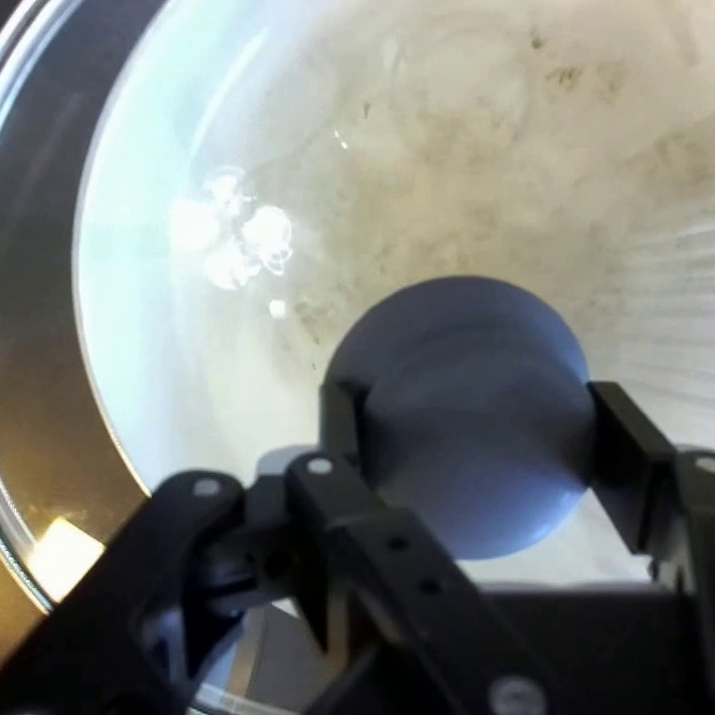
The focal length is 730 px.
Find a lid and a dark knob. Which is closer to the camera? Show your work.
Lid: pixel (27, 248), depth: about 30.4 cm
Dark knob: pixel (465, 327), depth: about 15.4 cm
Depths: 15.4 < 30.4
Closer: dark knob
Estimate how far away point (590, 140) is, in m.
0.260
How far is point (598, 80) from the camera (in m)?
0.251
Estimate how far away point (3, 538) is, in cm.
20.2
